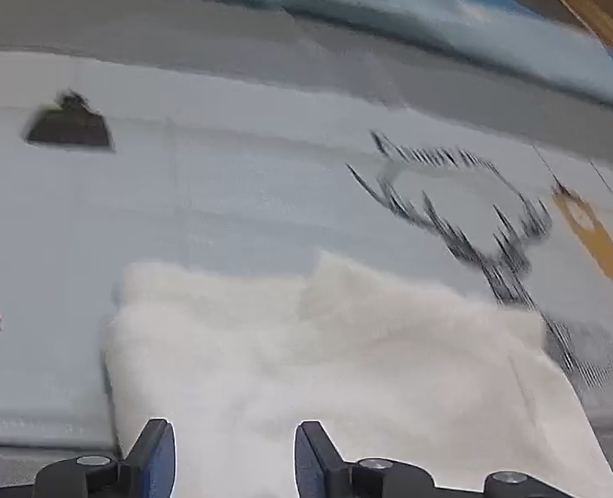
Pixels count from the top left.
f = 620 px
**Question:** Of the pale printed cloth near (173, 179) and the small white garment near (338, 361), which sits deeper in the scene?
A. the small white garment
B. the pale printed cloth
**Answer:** B

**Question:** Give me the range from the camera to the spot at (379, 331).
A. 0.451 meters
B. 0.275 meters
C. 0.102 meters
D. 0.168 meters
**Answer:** B

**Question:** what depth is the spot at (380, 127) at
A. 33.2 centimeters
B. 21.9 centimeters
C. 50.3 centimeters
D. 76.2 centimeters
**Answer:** C

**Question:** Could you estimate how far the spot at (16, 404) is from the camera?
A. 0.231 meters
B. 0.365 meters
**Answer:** A

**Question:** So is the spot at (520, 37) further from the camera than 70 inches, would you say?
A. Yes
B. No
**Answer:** B

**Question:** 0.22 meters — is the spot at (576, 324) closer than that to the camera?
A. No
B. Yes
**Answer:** A

